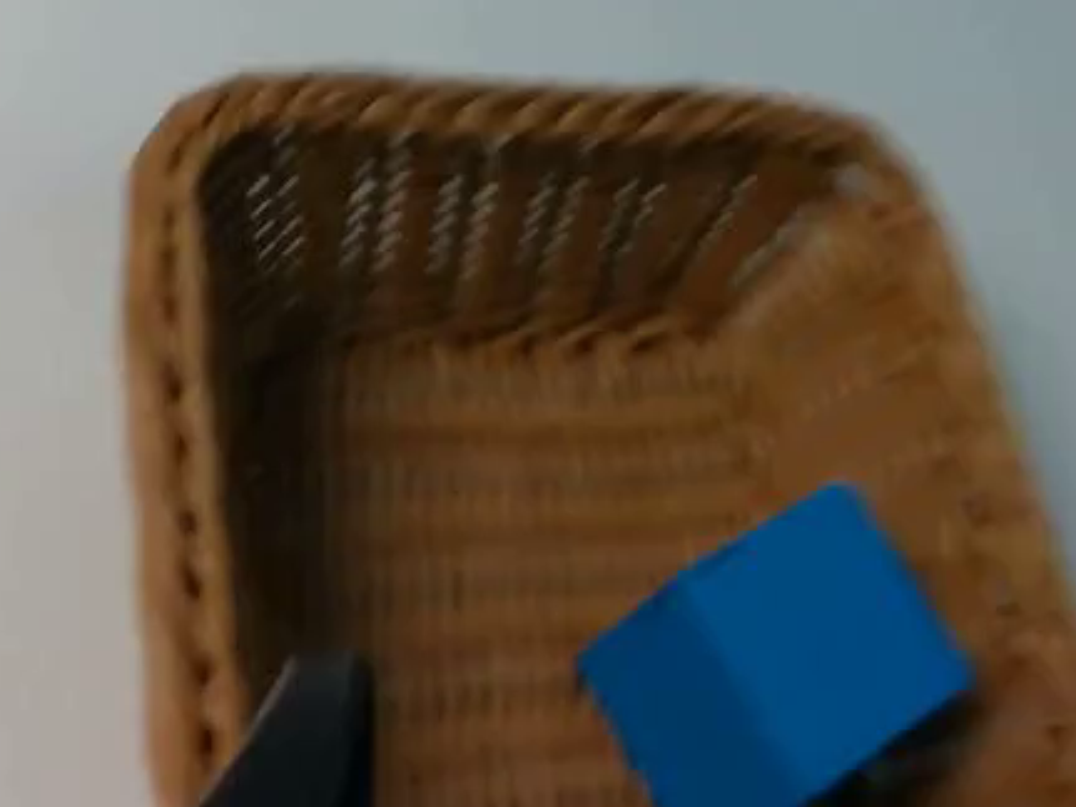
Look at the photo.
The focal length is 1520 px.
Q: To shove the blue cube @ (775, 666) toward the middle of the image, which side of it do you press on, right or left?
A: right
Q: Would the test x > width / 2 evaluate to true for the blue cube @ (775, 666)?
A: yes
